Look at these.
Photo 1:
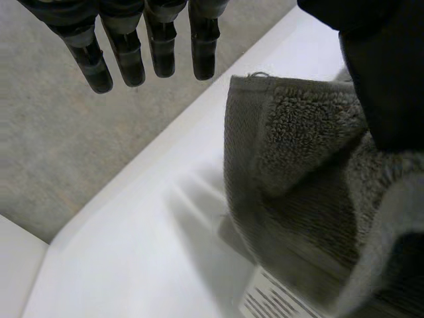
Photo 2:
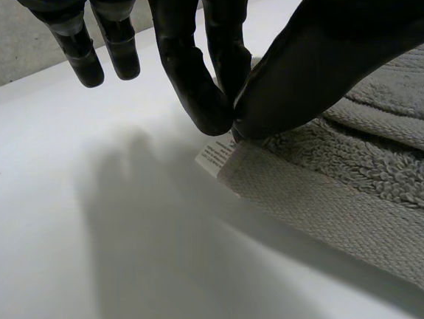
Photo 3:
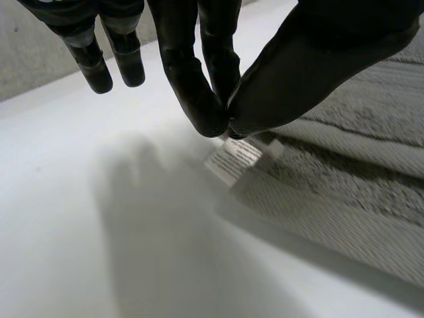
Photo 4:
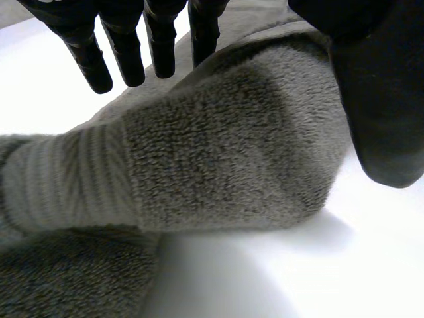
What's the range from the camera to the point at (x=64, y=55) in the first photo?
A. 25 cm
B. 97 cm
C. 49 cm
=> C. 49 cm
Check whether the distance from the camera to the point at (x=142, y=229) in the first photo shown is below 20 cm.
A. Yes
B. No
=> B. No
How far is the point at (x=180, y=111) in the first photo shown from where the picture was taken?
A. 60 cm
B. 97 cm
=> A. 60 cm
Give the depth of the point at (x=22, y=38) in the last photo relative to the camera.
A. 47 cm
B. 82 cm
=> A. 47 cm
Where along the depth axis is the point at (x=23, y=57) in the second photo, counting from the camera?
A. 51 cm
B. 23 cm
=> A. 51 cm
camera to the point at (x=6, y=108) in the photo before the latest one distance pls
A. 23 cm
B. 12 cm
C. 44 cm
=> C. 44 cm
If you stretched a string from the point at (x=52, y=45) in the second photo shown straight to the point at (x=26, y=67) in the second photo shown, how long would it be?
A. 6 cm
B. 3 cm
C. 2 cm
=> A. 6 cm
